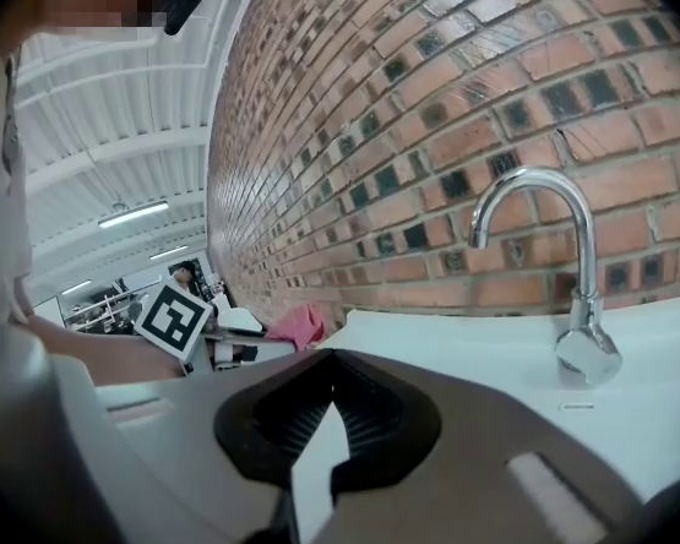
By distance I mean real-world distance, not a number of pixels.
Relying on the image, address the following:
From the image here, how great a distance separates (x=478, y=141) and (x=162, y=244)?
19.674ft

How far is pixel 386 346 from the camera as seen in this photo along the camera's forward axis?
41.9 cm

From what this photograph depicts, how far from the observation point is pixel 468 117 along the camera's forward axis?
0.615 feet

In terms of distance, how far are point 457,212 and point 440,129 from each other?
0.450 feet

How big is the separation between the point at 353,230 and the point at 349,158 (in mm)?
171

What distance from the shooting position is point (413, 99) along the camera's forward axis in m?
0.228

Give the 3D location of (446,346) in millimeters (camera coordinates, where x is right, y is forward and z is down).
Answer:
(206, 321, 145)

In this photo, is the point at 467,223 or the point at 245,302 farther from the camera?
the point at 245,302

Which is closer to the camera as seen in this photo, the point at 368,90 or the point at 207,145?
the point at 368,90

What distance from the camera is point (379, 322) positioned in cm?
46.5

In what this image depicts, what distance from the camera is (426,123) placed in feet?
0.768

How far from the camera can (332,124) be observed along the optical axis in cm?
36.3

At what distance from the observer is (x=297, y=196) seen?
57.1 centimetres

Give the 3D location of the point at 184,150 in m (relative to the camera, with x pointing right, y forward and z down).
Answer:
(-2.238, 1.835, -1.730)

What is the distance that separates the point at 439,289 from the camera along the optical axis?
0.335 metres

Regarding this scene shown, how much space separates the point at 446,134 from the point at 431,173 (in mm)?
68

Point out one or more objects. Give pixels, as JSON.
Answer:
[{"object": "chrome gooseneck faucet", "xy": [587, 260]}]

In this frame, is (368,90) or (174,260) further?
(174,260)
